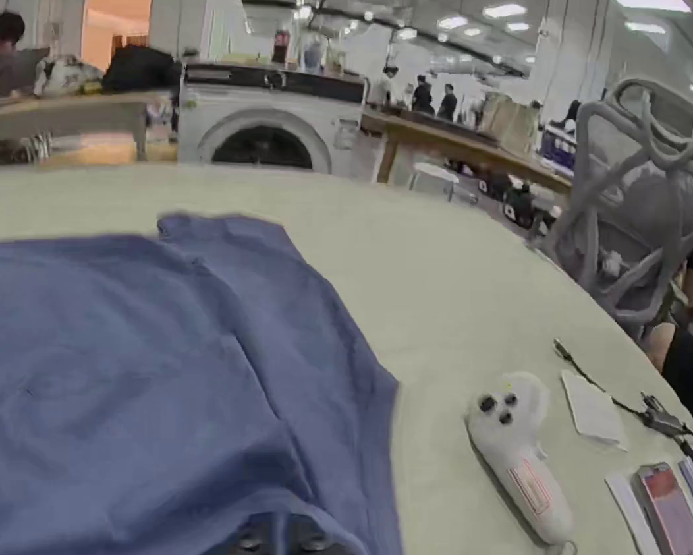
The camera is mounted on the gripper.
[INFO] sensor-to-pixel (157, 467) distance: 0.5 ft
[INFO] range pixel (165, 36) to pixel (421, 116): 17.5 ft
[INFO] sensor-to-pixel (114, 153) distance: 4.6 ft
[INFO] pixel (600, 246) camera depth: 3.2 ft
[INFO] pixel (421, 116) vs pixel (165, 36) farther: Pixel (165, 36)
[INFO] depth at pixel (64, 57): 2.8 ft
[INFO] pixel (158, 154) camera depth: 4.0 ft
